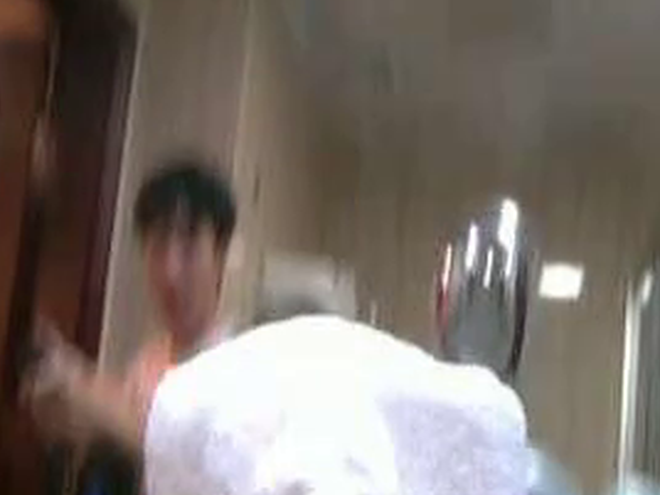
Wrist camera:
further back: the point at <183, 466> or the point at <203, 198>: The point at <203, 198>
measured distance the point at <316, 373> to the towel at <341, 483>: 36 mm
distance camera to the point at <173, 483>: 236 mm
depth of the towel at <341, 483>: 207 mm
